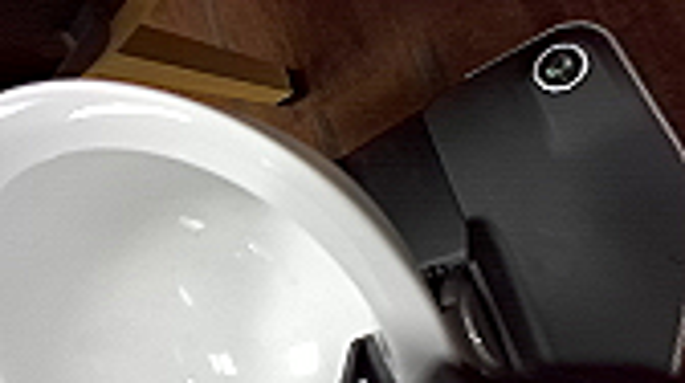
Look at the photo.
<question>Okay, how far behind the white bowl near (152, 254) does the spot at pixel (556, 165) sit, in cm?</question>
<answer>26.6 cm</answer>
<question>8.6 cm — is the spot at pixel (128, 148) closer than that to the camera?</question>
<answer>no</answer>
<question>How far does the camera sit from the spot at pixel (466, 116), in cm?</question>
<answer>49.1 cm</answer>
<question>Work out how far the spot at pixel (307, 299) is from the camera's viewpoint. (Unit: cm)</question>
<answer>16.3 cm</answer>
